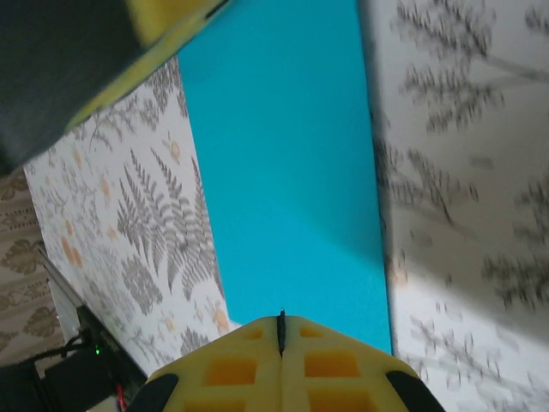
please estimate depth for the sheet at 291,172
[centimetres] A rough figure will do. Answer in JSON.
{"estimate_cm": 13}

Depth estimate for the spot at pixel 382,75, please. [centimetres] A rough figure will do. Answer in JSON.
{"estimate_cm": 9}

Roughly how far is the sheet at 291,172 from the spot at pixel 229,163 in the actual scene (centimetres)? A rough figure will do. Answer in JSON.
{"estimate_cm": 4}

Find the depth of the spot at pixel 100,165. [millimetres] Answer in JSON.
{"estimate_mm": 267}

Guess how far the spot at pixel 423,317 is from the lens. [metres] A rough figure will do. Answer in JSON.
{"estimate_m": 0.11}

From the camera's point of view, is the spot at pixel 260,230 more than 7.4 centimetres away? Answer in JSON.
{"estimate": true}

